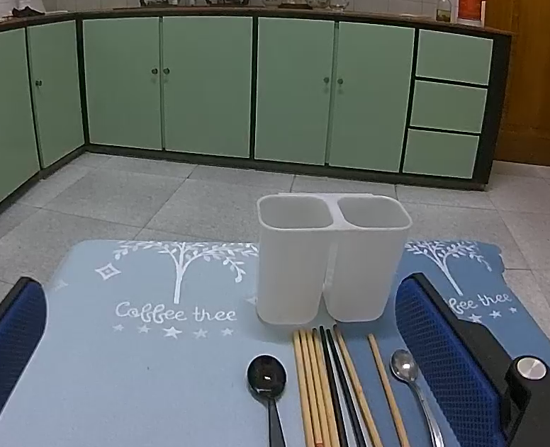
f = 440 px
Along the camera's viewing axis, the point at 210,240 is 1.56 m out.
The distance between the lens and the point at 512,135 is 2.38 m.
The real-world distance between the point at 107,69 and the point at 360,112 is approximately 1.28 m.
